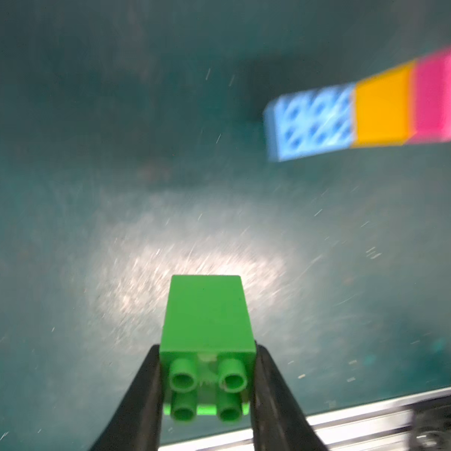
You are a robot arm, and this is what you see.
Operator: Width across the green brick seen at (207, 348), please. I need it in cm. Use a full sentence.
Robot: The real width of the green brick seen at (207, 348) is roughly 3.2 cm.
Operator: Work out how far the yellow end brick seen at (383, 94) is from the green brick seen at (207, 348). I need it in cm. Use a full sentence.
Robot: A straight line from the yellow end brick seen at (383, 94) to the green brick seen at (207, 348) would be 14.3 cm long.
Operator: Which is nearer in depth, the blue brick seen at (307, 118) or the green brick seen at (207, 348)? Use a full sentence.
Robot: Between the blue brick seen at (307, 118) and the green brick seen at (207, 348), the one that comes first in depth is the green brick.
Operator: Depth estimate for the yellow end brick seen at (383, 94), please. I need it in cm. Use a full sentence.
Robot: The distance from the camera to the yellow end brick seen at (383, 94) is 13.0 cm.
